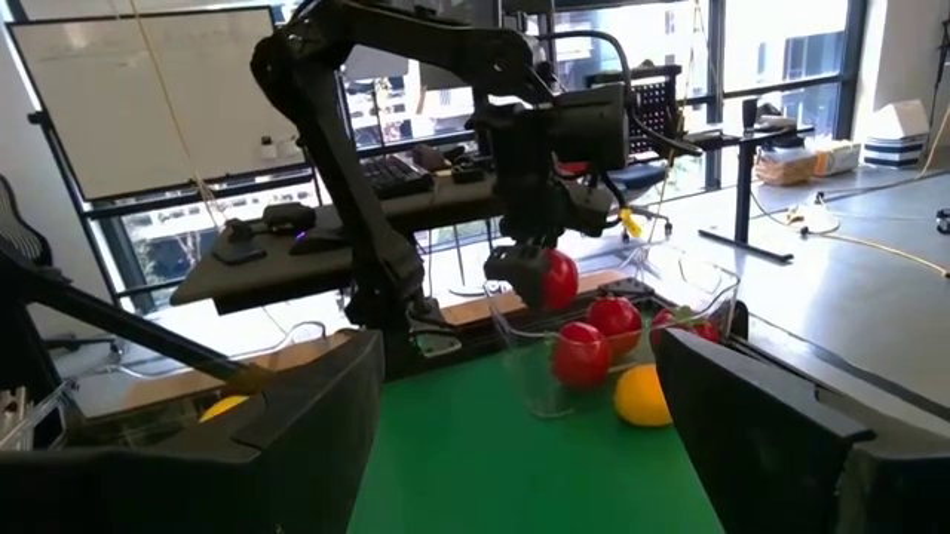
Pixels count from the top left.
- Work out how far the gripper fingertips are from the small bright red tomato-like fruit at (582,350). I need it in cm.
- approx. 39.5 cm
